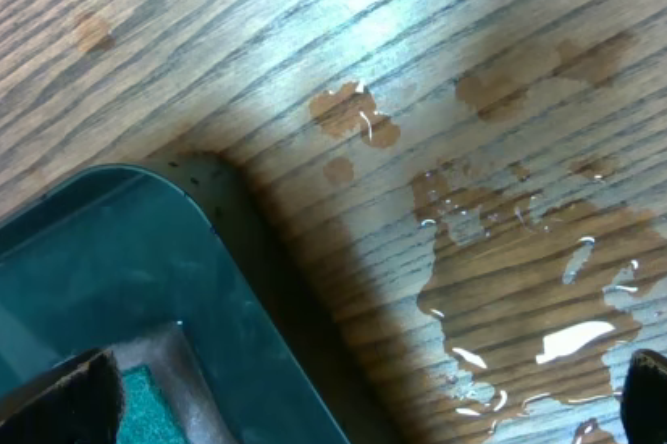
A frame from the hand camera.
Operator: For the green sponge @ (157, 430), give the up-or-down offset from the gripper's boresight in the wrist image.
Robot: 7.4 cm down
Operator: Is the glossy black tray @ (68, 284) located at the right of the gripper, in this picture? (Y/N)
Robot: N
Operator: How big is the gap between the gripper tips and the puddle @ (536, 268)?
Robot: 8.9 cm
Operator: How far ahead of the fingertips, along the gripper's axis, is the green sponge @ (157, 430)?
Robot: 5.0 cm
Operator: For alignment with the green sponge @ (157, 430), is a rightward move of the end effector required? (Y/N)
Robot: N
